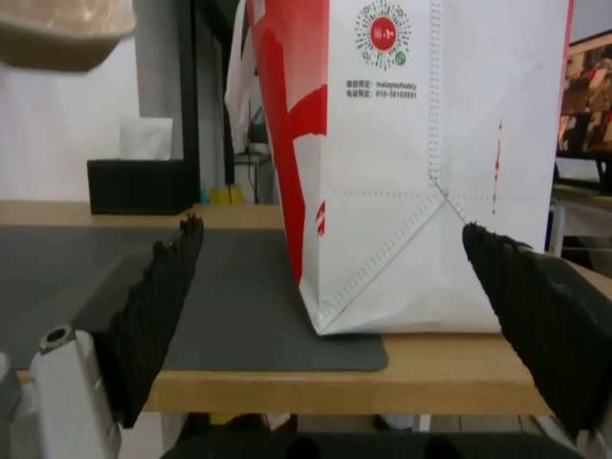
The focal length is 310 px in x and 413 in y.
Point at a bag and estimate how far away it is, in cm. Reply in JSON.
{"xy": [420, 159], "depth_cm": 25.3}
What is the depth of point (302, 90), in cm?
26.5
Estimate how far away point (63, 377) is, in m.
0.06
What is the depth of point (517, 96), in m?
0.25
